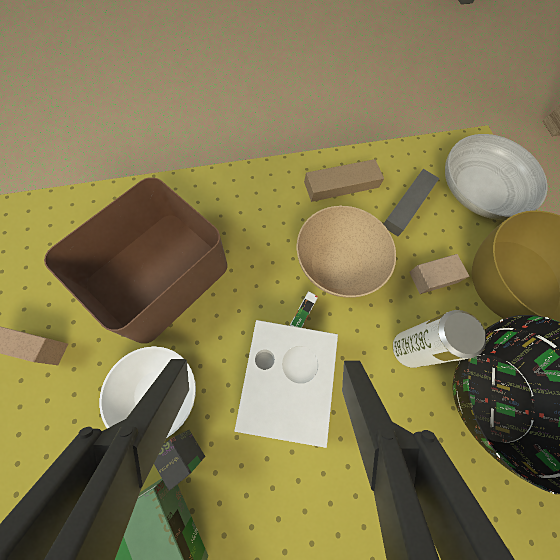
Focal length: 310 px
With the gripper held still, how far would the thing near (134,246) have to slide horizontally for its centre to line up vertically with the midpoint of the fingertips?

0.230m

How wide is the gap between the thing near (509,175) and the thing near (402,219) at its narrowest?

0.010m

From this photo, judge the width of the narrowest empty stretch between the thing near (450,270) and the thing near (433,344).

0.064m

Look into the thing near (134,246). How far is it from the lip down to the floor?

0.095m

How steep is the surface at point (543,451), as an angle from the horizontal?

63 deg

